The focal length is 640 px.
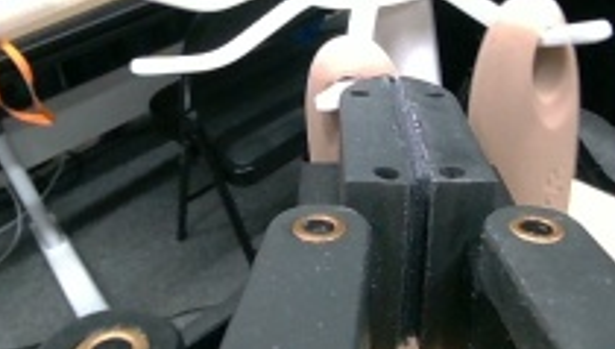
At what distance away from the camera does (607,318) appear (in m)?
0.06

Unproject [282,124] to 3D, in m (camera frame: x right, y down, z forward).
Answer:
(-0.046, -0.101, 1.275)

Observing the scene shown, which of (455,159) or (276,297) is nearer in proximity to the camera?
(276,297)

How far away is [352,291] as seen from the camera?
0.215 feet

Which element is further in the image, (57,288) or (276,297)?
(57,288)

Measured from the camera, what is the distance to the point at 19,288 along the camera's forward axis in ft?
5.50

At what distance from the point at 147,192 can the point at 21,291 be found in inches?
16.77

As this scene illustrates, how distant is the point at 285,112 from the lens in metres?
1.30

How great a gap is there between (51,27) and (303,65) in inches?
22.23

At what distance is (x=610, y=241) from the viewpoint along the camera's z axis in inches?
23.80

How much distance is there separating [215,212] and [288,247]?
5.670ft

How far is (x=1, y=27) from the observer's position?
3.488ft

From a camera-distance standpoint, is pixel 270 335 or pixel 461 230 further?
pixel 461 230

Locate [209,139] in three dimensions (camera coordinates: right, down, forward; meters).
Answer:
(-0.187, -0.070, 1.252)

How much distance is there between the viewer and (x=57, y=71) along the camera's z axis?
1.70 meters

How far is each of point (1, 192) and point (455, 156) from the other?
2.17m

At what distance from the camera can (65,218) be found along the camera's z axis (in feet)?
6.16
